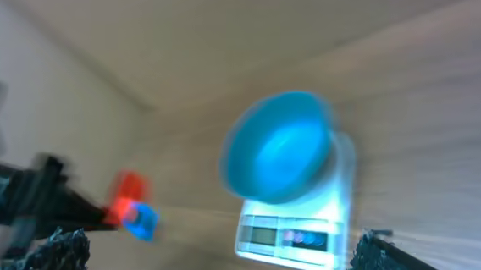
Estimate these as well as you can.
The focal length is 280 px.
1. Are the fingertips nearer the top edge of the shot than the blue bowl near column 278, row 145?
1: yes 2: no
2
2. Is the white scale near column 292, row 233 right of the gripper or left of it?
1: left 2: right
2
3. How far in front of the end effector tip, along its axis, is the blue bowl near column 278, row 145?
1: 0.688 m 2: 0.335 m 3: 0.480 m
2
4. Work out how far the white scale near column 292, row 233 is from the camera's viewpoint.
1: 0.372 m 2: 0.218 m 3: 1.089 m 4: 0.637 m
1
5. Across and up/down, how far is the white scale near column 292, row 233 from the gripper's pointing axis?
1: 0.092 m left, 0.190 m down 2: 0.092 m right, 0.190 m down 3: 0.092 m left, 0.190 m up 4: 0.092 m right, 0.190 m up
2
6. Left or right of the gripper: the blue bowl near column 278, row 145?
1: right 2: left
1
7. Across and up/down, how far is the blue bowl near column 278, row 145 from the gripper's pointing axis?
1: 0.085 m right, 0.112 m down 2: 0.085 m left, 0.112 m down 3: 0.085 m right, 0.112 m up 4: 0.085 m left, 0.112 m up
1
